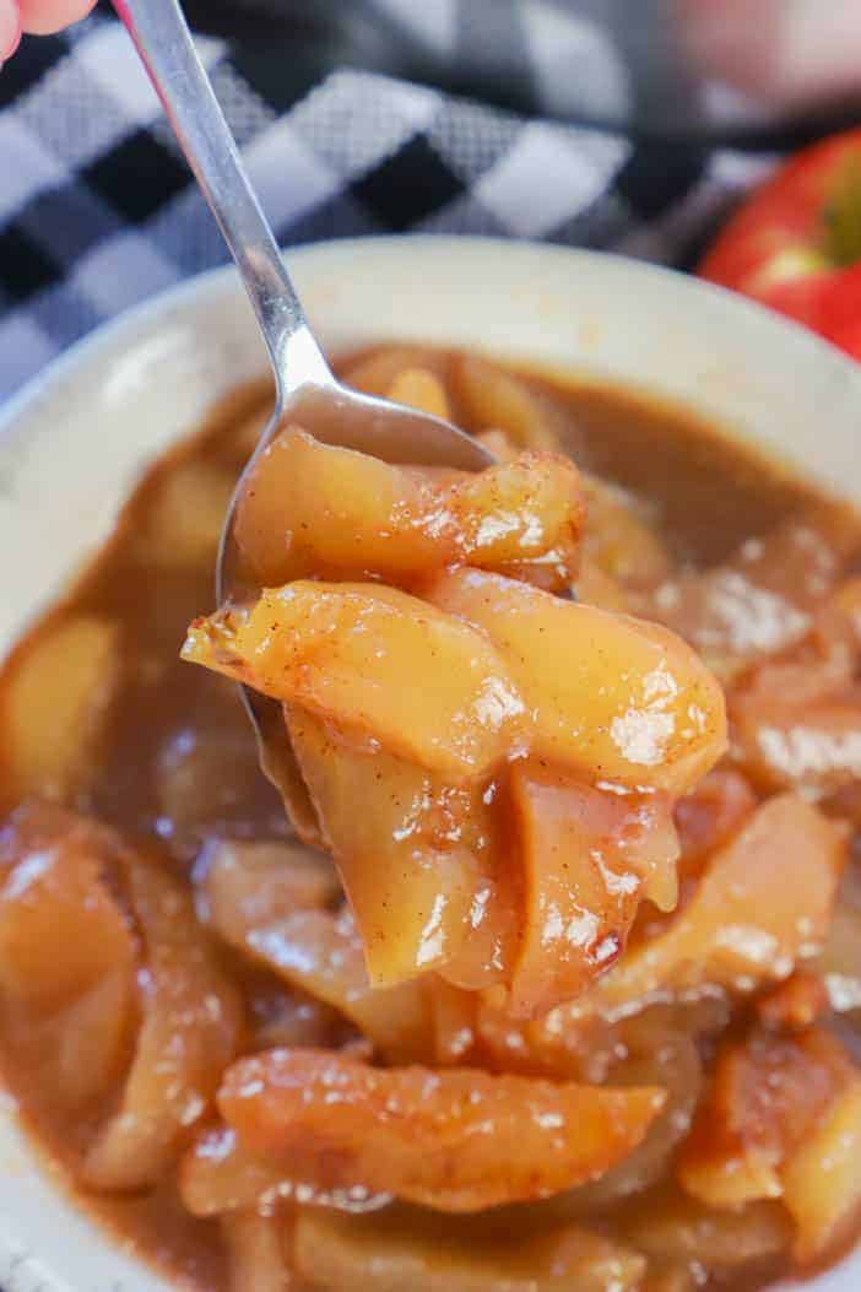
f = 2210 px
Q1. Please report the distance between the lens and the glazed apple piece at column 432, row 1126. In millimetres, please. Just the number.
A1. 285

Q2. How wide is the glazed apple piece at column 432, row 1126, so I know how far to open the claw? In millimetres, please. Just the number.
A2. 17

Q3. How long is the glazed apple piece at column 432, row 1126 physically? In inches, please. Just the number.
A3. 2

